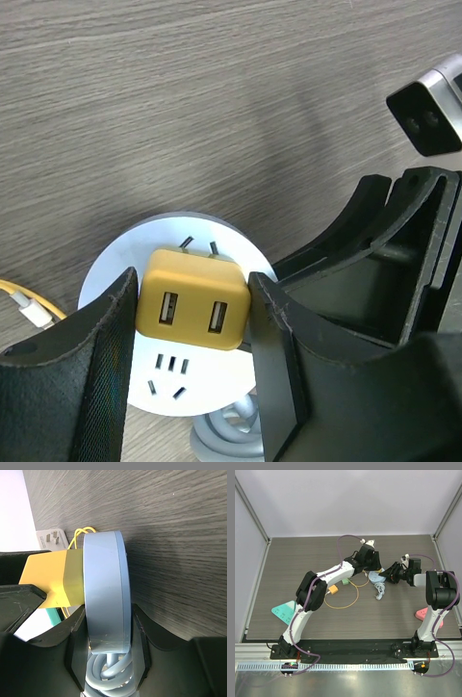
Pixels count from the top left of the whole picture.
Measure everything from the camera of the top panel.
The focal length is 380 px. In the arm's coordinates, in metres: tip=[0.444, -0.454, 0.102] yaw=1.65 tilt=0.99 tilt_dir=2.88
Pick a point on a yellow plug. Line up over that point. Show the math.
Yellow plug: at (191, 299)
Where the gripper would land: (197, 279)
Offset right in the image ≈ -0.010 m
Offset up in the image ≈ -0.006 m
Image right, in the arm's axes = (cos(yaw), sin(yaw)) = (cos(1.65), sin(1.65)) = (-0.079, 0.997)
Image up, in the arm's axes = (-sin(yaw), cos(yaw)) = (-0.997, -0.079)
Move = offset right × image right + offset up × image up = -0.010 × (-0.079, 0.997) + (-0.006) × (-0.997, -0.079) = (0.007, -0.009) m
Target = tip + move = (0.444, -0.454) + (0.007, -0.009) = (0.451, -0.463) m
Length of the move = √(0.007² + (-0.009)²) = 0.011 m
Lined up already (within 0.02 m)? 0.011 < 0.02, so yes
